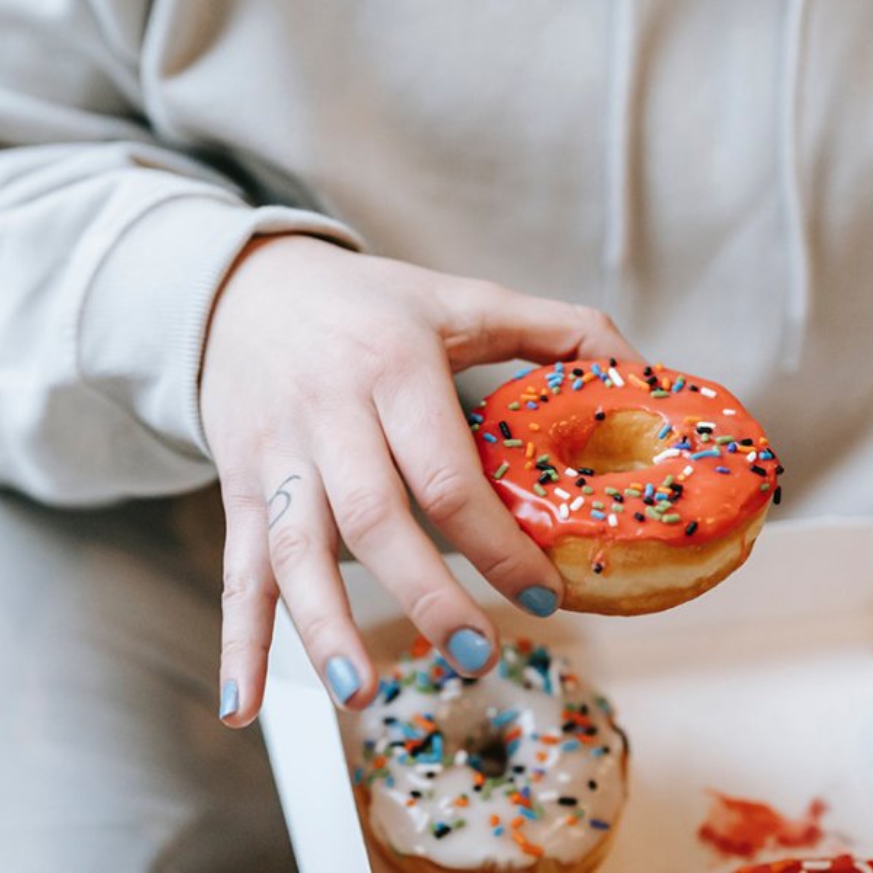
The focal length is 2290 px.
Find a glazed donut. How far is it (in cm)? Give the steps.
Location: (629, 479)
Opposite edges: (470, 413), (760, 533)
Size in pixels = √((760 − 470)² + (533 − 413)²) = 314 px
Real size ≈ 8.9 cm
Distance = focal length × real size / size in pixels = 2290 × 8.9 / 314 = 64.9 cm
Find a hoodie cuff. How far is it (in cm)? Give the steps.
Location: (170, 306)
Opposite edges: (114, 399), (239, 204)
Size in pixels = √((239 − 114)² + (399 − 204)²) = 232 px
Real size ≈ 7.3 cm
Distance = focal length × real size / size in pixels = 2290 × 7.3 / 232 = 72.1 cm
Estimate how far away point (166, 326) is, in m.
0.712
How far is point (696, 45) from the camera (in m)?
0.771
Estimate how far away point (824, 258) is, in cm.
79.1
